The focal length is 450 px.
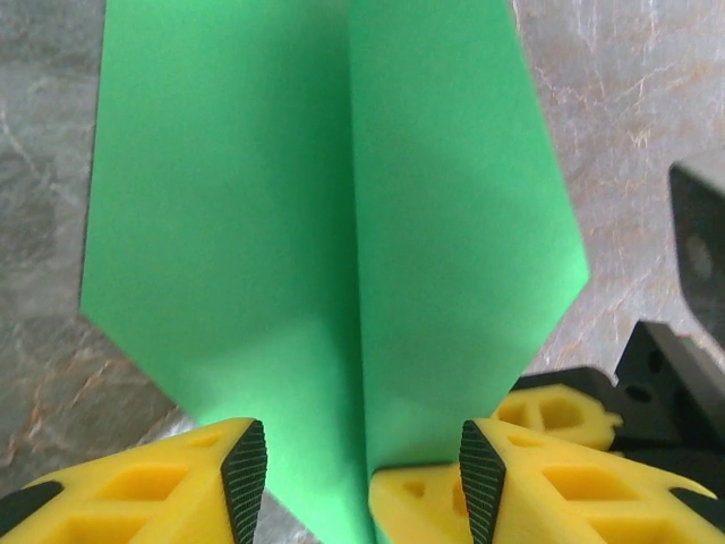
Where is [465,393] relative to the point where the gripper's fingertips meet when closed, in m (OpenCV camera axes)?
(0.023, -0.008, 0.005)

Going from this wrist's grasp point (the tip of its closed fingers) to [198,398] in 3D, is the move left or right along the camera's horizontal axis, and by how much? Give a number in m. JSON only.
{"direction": "left", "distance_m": 0.037}

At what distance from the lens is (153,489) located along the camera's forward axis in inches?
2.81

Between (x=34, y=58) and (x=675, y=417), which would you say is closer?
(x=34, y=58)

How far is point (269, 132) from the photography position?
88mm

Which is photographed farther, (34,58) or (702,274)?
(702,274)

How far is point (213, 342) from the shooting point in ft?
0.313

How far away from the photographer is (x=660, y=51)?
270 millimetres

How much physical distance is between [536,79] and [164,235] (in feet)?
0.534

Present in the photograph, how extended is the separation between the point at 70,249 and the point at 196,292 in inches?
0.95

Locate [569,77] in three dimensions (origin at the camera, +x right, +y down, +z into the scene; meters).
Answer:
(0.096, -0.088, 0.200)

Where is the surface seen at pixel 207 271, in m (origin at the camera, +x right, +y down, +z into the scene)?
(-0.030, 0.000, 0.090)

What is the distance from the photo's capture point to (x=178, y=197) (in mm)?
89

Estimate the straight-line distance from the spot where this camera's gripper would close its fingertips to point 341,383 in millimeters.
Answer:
15

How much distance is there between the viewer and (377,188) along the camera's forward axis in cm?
8.4

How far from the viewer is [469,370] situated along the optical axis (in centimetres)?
9.5

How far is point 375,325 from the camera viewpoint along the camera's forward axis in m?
0.093

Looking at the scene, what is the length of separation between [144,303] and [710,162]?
12.1cm

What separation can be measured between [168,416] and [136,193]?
0.161 feet

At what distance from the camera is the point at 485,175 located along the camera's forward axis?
8.3cm

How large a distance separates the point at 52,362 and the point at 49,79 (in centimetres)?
5.1

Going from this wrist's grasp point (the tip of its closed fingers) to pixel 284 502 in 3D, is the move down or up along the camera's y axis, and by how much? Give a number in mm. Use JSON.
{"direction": "down", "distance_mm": 28}

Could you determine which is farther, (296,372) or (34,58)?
(296,372)

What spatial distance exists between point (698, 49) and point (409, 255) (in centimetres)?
36.3

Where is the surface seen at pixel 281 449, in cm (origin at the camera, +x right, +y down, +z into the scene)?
(-1.9, 4.4, 11.2)
